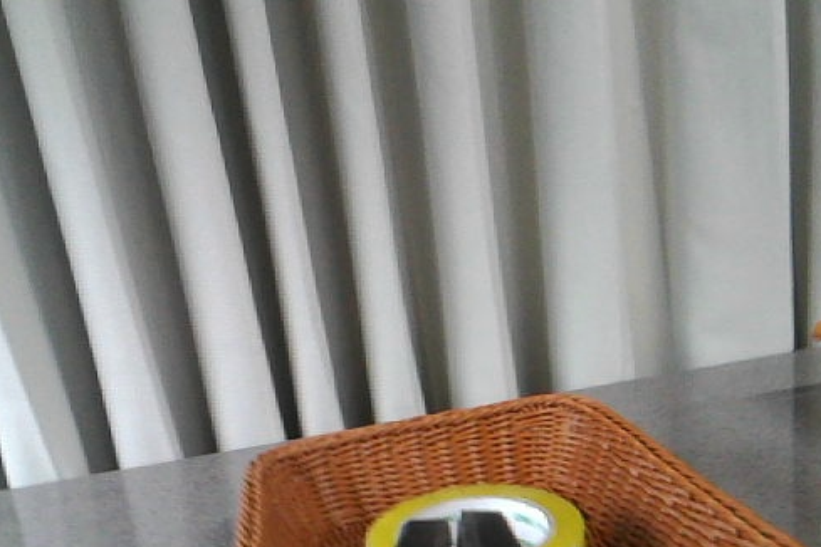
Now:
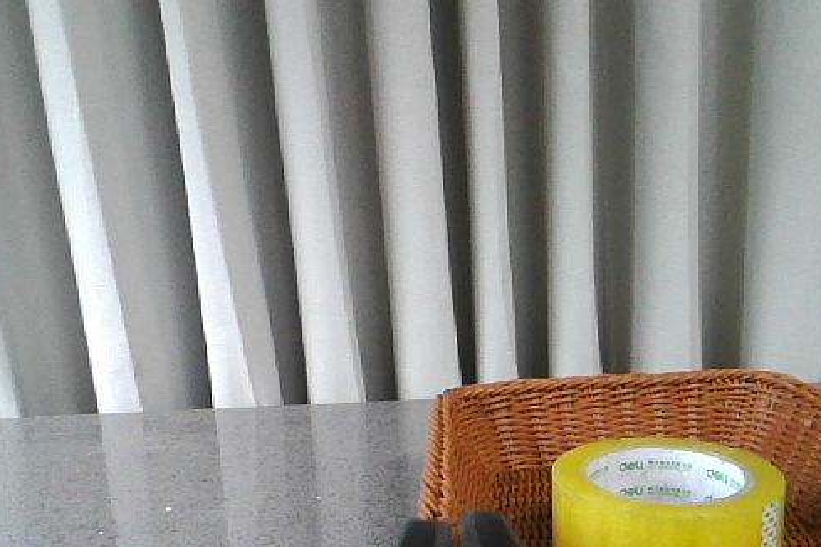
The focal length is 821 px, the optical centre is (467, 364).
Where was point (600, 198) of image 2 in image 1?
[400, 226]
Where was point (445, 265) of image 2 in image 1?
[250, 308]
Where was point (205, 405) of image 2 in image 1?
[1, 485]
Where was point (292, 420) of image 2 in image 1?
[101, 492]
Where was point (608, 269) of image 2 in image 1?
[417, 294]
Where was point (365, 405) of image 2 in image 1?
[181, 463]
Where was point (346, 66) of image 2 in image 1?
[114, 109]
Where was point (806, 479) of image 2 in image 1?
[608, 501]
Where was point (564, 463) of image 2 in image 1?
[379, 529]
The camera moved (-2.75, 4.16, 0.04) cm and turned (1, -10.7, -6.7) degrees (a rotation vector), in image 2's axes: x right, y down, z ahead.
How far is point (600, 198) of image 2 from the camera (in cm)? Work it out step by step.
Same point in image 1: (400, 226)
Lens distortion: small
With the camera's turn undone = (400, 226) rotated by (-1, 10.7, 6.7) degrees = (569, 242)
Parallax in y = 242 - 198 = 44 px
Pixels from centre = 242 - 364 = -122 px
Depth = (focal length * move down - pixels from centre * move ahead) / parallax = (821 * 4.16 - (-122) * 0.04) / 44 = (3415.36 - (-4.88)) / 44 = 3420.24 / 44 = 77.7 cm
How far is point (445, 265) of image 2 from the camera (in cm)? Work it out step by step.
Same point in image 1: (250, 308)
Lens distortion: small
With the camera's turn undone = (250, 308) rotated by (-1, 10.7, 6.7) degrees = (415, 308)
Parallax in y = 308 - 265 = 43 px
Pixels from centre = 308 - 364 = -56 px
Depth = (focal length * move down - pixels from centre * move ahead) / parallax = (821 * 4.16 - (-56) * 0.04) / 43 = (3415.36 - (-2.24)) / 43 = 3417.6 / 43 = 79.5 cm
